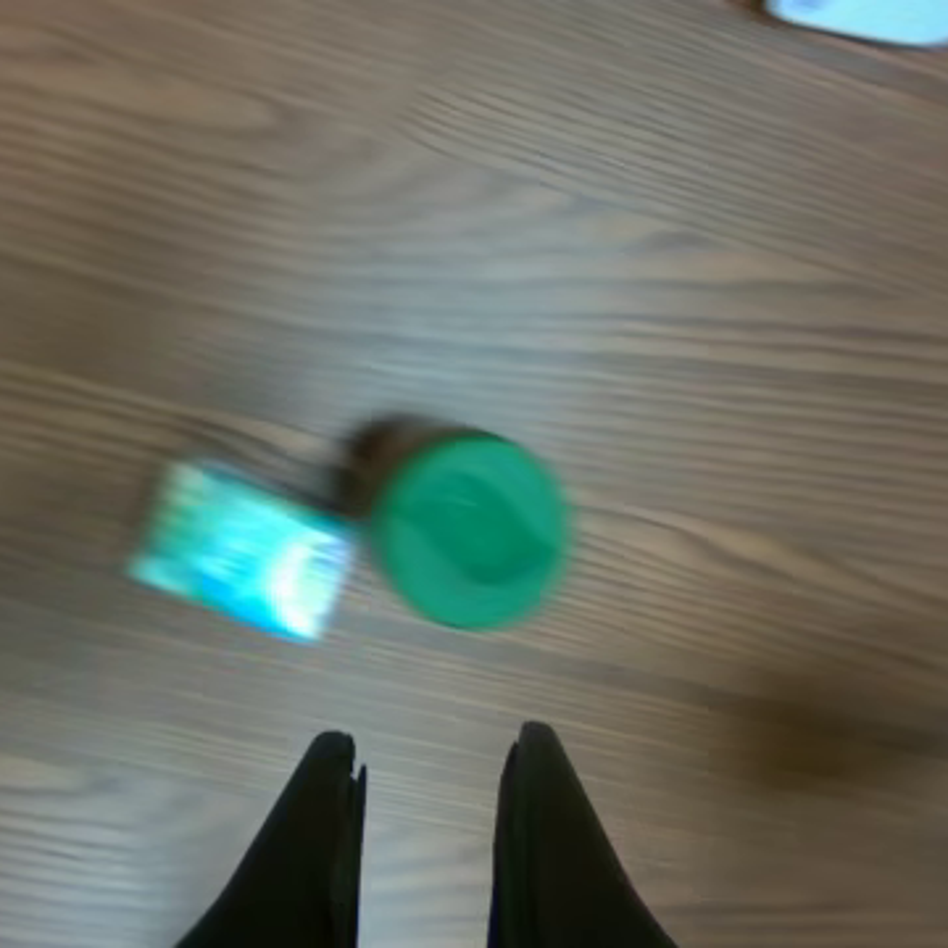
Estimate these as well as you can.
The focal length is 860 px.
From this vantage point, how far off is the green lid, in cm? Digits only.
27.9
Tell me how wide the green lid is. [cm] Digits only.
6.2
